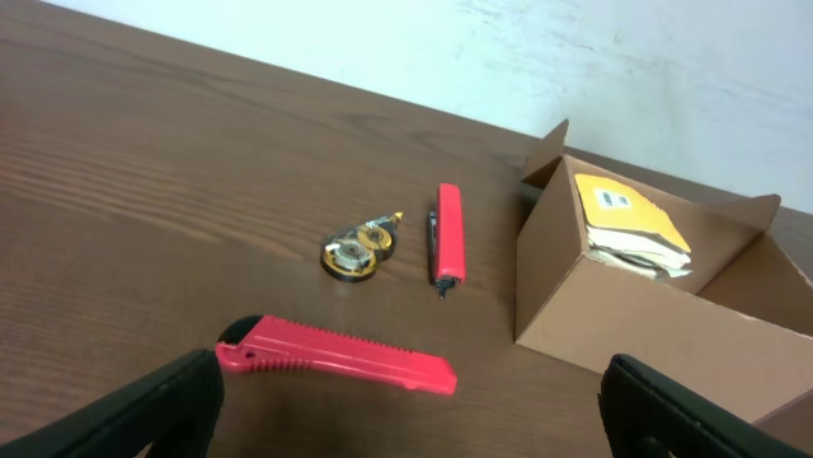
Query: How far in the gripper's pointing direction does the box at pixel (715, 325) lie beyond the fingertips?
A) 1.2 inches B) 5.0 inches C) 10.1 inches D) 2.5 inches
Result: B)
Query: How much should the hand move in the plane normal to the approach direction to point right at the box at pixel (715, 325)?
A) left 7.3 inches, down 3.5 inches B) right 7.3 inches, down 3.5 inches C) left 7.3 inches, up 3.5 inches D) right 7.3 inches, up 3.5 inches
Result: B)
